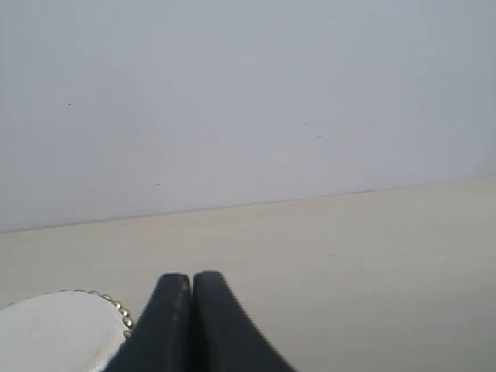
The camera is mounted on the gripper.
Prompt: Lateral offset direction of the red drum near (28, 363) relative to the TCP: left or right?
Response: left

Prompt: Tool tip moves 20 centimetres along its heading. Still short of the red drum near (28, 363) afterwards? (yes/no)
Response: No

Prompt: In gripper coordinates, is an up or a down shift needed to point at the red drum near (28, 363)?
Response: Down

